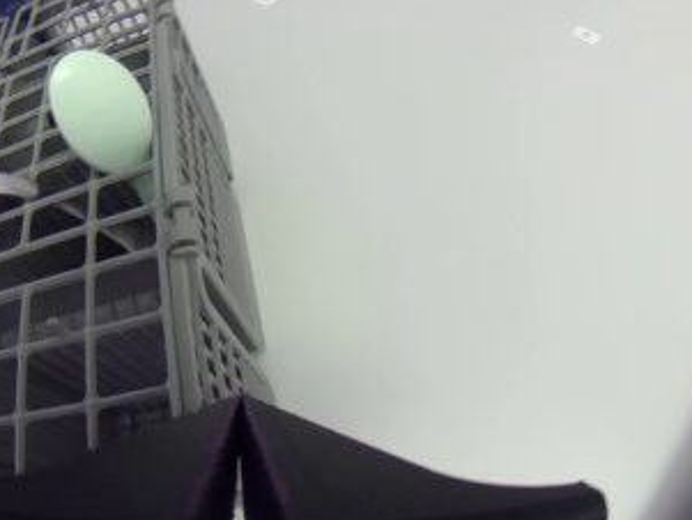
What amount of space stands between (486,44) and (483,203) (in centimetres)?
12.6

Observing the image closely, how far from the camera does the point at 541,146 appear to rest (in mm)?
271

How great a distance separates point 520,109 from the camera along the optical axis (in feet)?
0.934

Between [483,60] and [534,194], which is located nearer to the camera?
[534,194]

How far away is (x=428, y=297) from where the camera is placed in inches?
9.33

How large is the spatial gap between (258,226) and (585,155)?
7.24 inches

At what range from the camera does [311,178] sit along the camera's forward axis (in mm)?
274

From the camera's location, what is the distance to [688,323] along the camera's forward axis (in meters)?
0.217

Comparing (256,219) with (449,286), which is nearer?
(449,286)

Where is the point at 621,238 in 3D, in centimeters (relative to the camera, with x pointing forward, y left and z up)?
(24.2, -14.3, 1.2)

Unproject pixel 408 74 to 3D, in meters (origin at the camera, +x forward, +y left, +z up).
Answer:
(0.304, -0.041, 0.112)

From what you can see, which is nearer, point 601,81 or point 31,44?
point 31,44

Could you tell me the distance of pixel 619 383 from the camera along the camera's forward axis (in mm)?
209

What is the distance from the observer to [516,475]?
0.644ft

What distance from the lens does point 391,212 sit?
0.851 feet

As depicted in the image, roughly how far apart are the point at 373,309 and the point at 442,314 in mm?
31

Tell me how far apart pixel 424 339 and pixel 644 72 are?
242 millimetres

